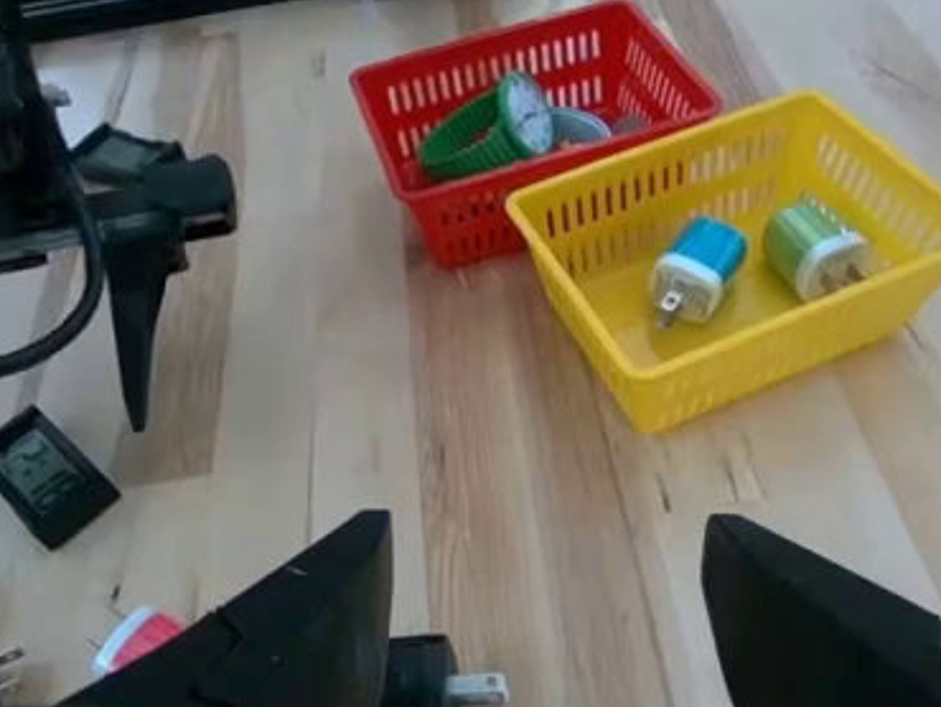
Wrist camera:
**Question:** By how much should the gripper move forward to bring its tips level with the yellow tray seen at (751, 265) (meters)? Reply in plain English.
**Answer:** Counting only the direction the gripper points, the yellow tray seen at (751, 265) is ahead of the jaw tips by 0.280 m.

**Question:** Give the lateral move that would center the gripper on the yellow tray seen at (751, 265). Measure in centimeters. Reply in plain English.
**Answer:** Laterally, the yellow tray seen at (751, 265) lies away from the gripper tips by 11.7 cm to the right.

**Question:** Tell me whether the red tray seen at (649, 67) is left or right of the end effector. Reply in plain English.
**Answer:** To center on the red tray seen at (649, 67), the arm must translate right.

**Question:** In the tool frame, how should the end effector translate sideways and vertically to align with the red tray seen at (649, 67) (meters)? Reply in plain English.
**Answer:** Aligning the claw with the red tray seen at (649, 67) in the gripper's frame takes 0.079 m to the right and 0.070 m up.

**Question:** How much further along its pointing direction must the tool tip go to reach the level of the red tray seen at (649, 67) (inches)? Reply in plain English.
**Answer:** The along-axis distance from the fingertips to the red tray seen at (649, 67) works out to 13.9 in.

